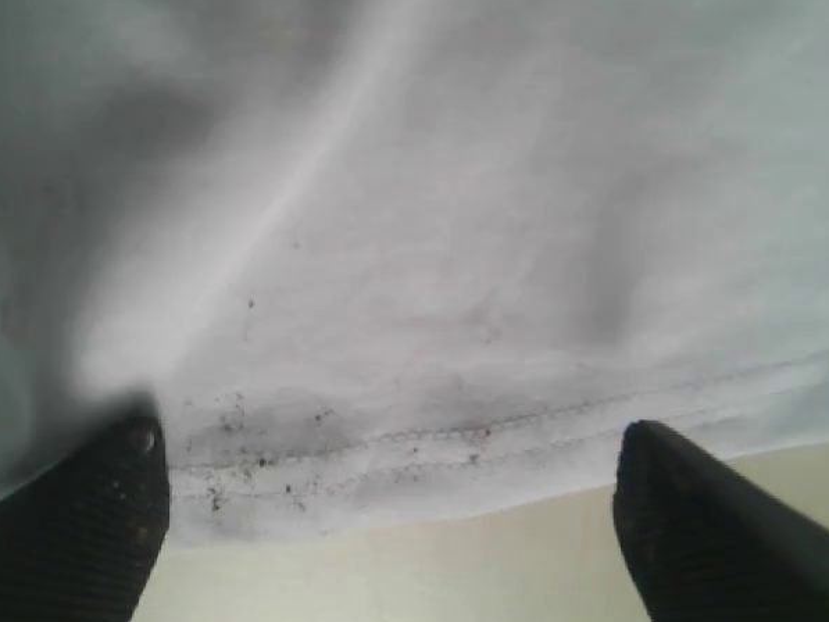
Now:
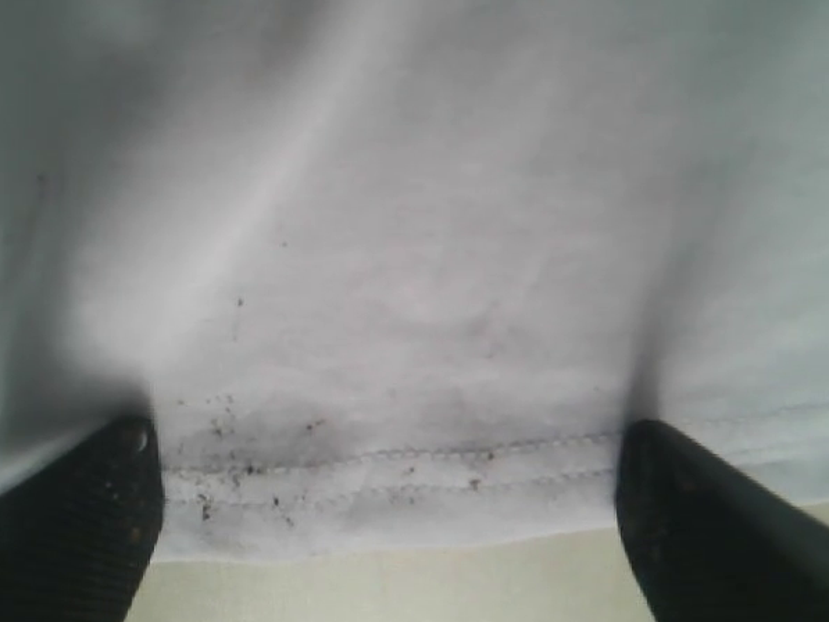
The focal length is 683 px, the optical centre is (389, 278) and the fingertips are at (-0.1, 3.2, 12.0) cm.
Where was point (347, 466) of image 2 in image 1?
[355, 451]
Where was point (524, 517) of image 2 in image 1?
[517, 484]
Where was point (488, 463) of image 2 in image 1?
[485, 438]
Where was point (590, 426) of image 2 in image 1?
[575, 399]
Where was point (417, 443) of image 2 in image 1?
[420, 425]
